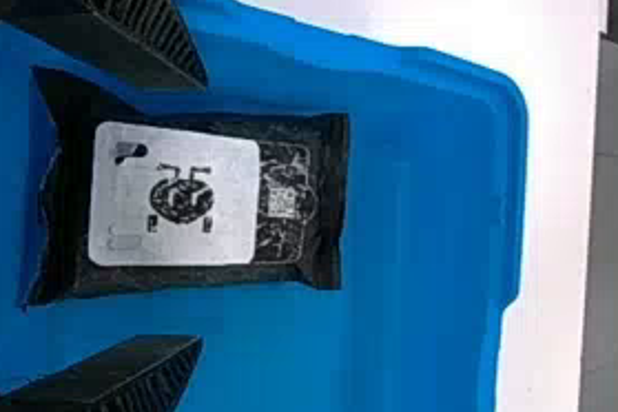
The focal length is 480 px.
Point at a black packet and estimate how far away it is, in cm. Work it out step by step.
Location: (193, 202)
Opposite edges: (44, 187), (345, 195)
Apparent span = √((345 − 44)² + (195 − 187)²) = 301 px
Real span ≈ 12.7 cm
Distance = focal length × real span ÷ apparent span = 480 × 12.7 ÷ 301 = 20.3 cm
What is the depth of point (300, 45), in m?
0.19
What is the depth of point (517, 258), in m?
0.25
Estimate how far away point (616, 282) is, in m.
1.83
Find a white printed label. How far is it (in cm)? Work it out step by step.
Location: (176, 178)
Opposite edges: (91, 192), (257, 203)
Apparent span = √((257 − 91)² + (203 − 192)²) = 166 px
Real span ≈ 6.5 cm
Distance = focal length × real span ÷ apparent span = 480 × 6.5 ÷ 166 = 18.8 cm
